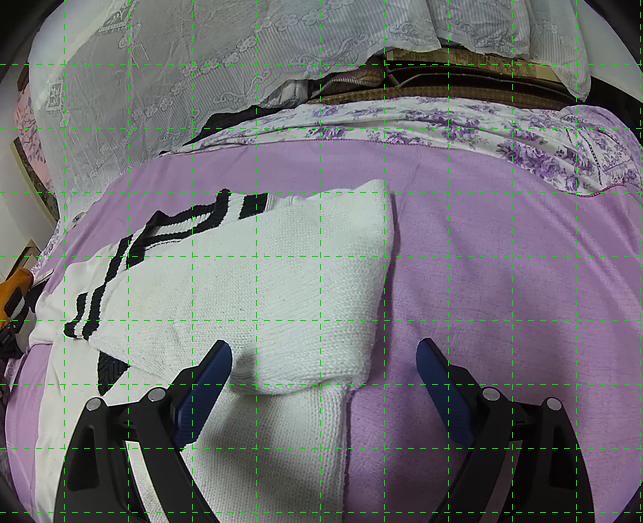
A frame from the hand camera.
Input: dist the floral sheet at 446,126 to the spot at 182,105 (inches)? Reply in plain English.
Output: The real-world distance between the floral sheet at 446,126 and the spot at 182,105 is approximately 25.2 in.
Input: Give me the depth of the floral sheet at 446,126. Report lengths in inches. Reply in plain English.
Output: From where the picture was taken, the floral sheet at 446,126 is about 8.8 in away.
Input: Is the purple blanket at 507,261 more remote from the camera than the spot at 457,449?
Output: Yep
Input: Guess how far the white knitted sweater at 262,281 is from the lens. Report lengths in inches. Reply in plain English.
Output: The picture puts the white knitted sweater at 262,281 at a depth of 5.7 in.
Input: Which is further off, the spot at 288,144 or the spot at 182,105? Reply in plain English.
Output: Measured from the camera, the farther of the spot at 288,144 and the spot at 182,105 is the spot at 182,105.
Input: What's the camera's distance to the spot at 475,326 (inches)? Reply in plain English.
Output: The depth of the spot at 475,326 is 4.0 in.
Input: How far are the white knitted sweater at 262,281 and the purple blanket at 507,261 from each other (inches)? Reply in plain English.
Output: The real-world distance between the white knitted sweater at 262,281 and the purple blanket at 507,261 is approximately 5.8 in.
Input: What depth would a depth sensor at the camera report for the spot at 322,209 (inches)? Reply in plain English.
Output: The spot at 322,209 is at a depth of 7.2 in.
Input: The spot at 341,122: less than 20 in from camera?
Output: Yep
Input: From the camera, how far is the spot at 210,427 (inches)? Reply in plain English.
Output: The spot at 210,427 has a depth from the camera of 3.6 in.
